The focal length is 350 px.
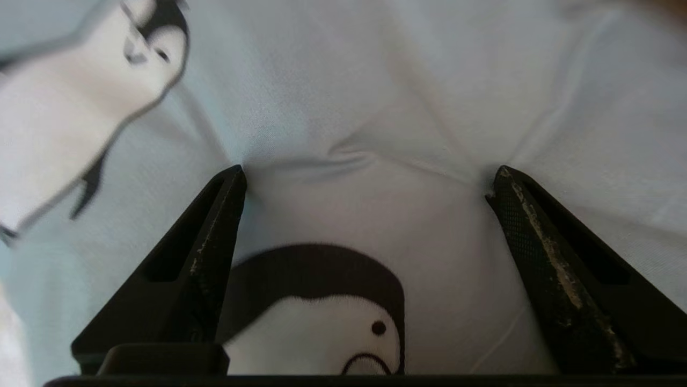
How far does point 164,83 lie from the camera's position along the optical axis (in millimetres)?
162

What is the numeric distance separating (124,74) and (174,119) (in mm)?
35

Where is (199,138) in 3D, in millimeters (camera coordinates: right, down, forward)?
(-64, -25, 154)

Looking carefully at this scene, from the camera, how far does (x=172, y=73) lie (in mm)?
163

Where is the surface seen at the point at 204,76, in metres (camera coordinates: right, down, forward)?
(-0.065, -0.055, 0.161)

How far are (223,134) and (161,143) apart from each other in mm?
29

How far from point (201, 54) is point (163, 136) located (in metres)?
0.04

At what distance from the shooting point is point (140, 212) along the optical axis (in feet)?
0.49

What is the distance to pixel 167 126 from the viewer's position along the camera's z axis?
157 mm

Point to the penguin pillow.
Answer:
[343, 97]

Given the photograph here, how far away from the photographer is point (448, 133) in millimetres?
144

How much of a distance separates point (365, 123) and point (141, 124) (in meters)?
0.10

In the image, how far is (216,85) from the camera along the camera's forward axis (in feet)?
0.52

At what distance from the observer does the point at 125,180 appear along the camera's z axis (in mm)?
152

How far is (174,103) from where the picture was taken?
159 mm
